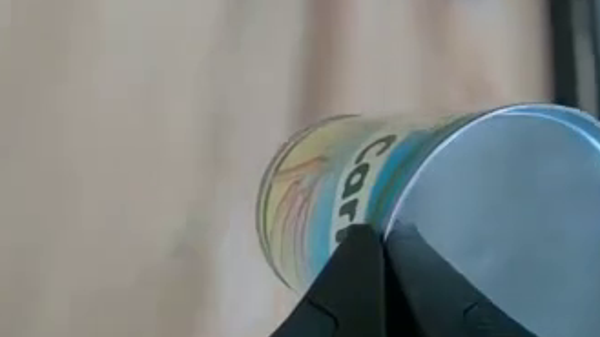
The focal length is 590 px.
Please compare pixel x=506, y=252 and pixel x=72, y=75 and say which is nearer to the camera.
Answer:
pixel x=506, y=252
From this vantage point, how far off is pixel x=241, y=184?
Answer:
roughly 15.5 inches
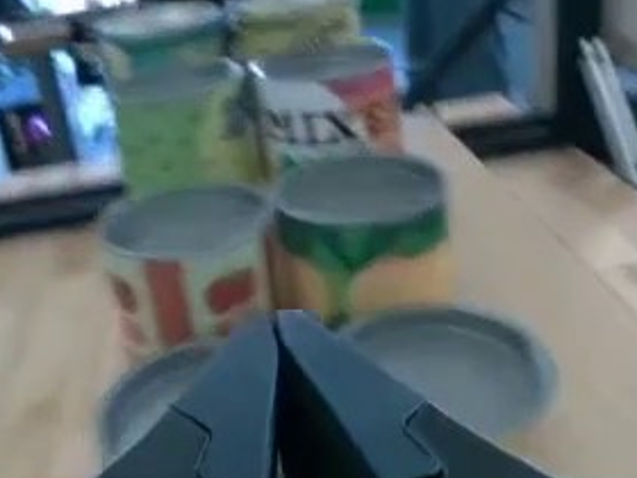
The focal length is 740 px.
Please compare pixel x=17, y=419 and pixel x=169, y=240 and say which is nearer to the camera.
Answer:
pixel x=169, y=240
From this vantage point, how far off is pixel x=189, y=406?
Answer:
roughly 2.9 inches
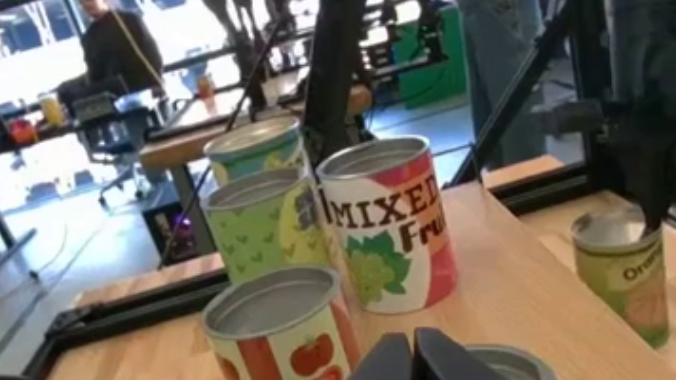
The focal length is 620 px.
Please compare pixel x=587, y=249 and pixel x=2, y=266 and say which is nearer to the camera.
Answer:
pixel x=587, y=249
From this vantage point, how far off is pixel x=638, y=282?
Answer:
roughly 18.3 inches
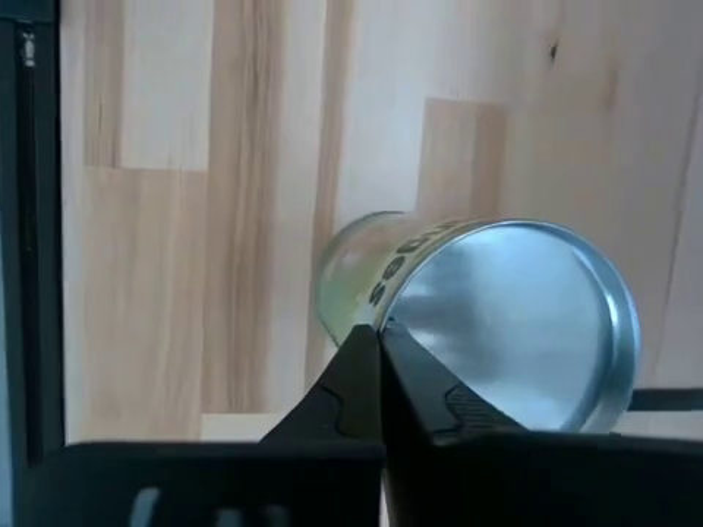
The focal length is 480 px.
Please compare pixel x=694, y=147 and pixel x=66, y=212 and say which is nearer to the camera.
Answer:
pixel x=66, y=212
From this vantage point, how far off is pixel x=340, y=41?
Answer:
roughly 7.0 inches
